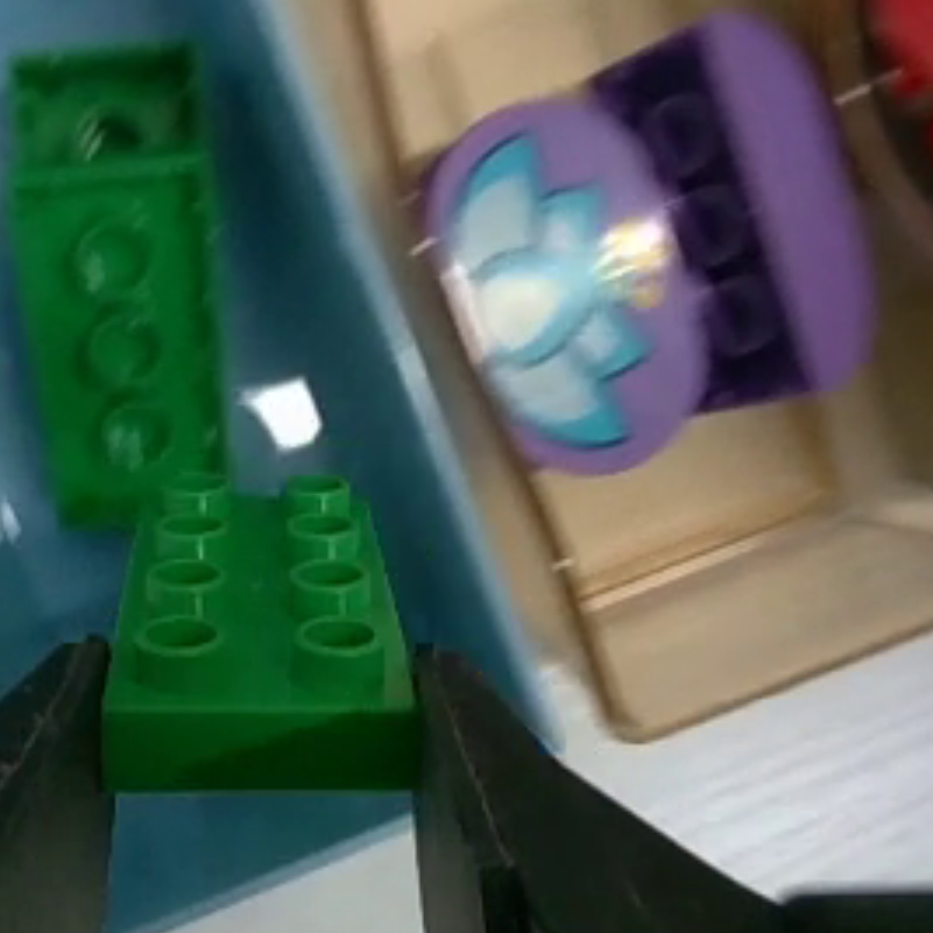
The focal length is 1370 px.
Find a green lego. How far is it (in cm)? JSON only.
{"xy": [117, 214], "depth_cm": 21.8}
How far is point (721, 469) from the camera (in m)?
0.27
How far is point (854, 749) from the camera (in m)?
0.28
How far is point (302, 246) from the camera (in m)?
0.23
